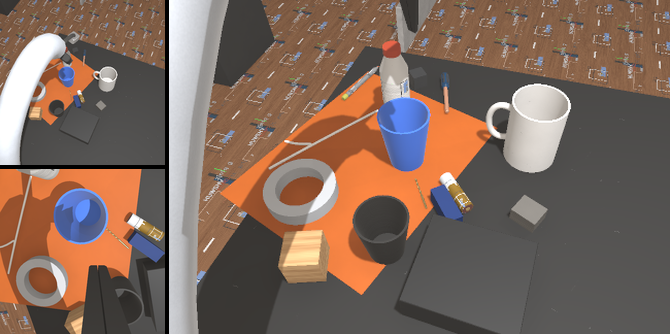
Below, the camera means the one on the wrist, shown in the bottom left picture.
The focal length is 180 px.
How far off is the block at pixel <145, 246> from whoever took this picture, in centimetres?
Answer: 34.1 cm.
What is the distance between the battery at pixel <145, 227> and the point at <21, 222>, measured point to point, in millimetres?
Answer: 255 mm.
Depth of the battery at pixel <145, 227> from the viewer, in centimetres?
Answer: 33.9 cm.
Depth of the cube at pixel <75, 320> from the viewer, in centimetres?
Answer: 38.0 cm.
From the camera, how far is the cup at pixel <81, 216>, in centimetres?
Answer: 36.8 cm.
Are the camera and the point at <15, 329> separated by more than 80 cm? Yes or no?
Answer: Yes.
